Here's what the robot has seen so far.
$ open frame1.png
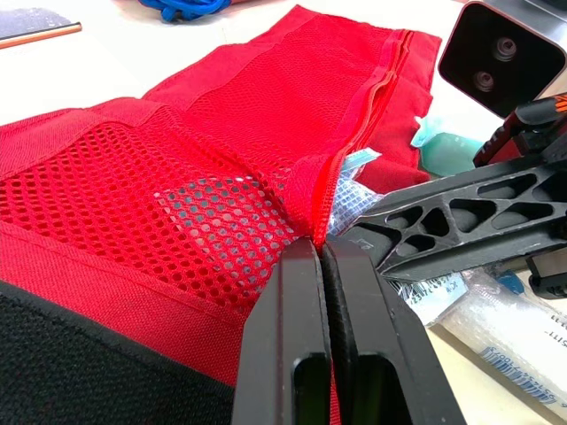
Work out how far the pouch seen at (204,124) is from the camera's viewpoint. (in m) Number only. 0.15
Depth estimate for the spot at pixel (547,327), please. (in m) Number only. 0.13
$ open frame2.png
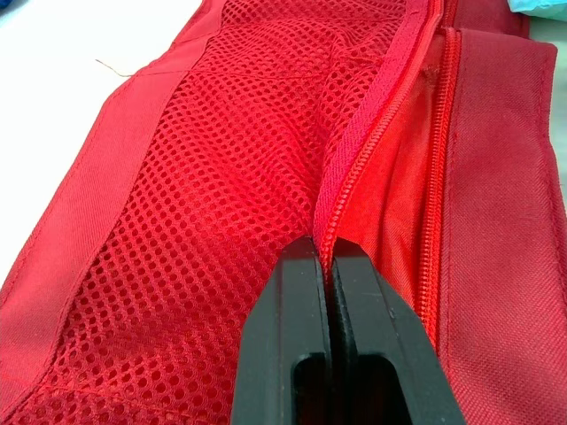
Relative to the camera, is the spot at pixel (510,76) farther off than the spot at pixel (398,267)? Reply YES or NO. YES
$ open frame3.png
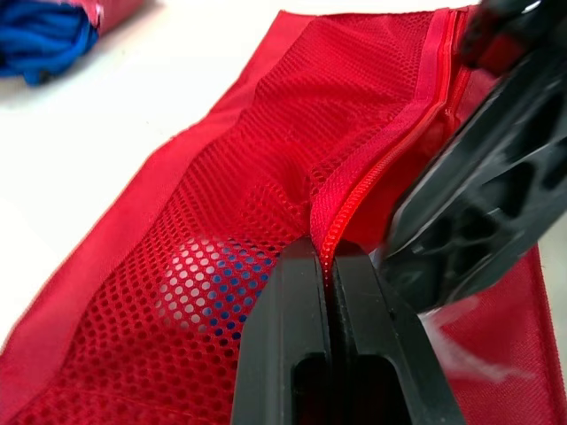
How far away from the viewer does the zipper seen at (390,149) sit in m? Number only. 0.10
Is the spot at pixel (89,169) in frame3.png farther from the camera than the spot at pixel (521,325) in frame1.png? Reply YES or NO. YES
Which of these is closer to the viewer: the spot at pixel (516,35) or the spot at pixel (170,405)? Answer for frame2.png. spot at pixel (170,405)
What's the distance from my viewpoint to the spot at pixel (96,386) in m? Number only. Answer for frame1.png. 0.07
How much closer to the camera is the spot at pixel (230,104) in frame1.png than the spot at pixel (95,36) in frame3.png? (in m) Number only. 0.13
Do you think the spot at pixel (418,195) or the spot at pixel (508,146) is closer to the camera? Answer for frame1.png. spot at pixel (418,195)
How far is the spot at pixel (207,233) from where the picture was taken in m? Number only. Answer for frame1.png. 0.11
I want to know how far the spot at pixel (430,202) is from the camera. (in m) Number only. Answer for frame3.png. 0.08
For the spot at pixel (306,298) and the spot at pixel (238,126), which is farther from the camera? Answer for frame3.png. spot at pixel (238,126)
